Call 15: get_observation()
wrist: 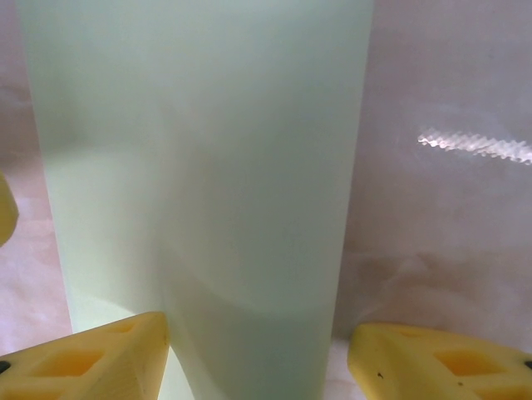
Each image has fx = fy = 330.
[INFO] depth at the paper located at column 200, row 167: 72 mm
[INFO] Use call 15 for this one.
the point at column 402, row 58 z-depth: 59 mm
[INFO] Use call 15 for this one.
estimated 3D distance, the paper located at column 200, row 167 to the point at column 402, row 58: 45 mm
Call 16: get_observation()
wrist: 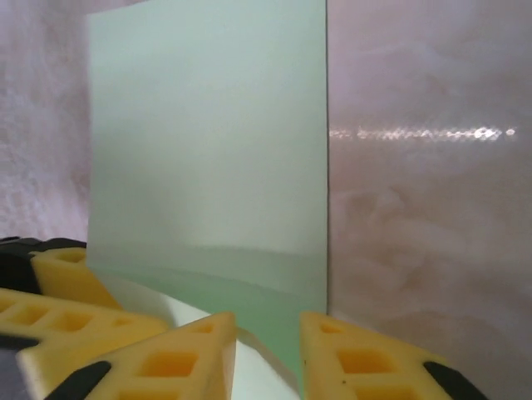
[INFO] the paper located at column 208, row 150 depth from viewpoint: 122 mm
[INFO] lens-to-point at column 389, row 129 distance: 79 mm
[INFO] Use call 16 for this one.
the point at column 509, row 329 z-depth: 71 mm
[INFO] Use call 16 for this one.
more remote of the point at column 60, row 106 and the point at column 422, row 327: the point at column 60, row 106
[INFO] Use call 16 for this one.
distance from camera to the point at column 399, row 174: 80 mm
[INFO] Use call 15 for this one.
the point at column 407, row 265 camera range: 71 mm
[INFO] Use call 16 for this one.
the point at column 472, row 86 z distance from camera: 66 mm
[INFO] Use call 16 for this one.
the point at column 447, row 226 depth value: 75 mm
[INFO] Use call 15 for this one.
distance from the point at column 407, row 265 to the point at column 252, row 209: 36 mm
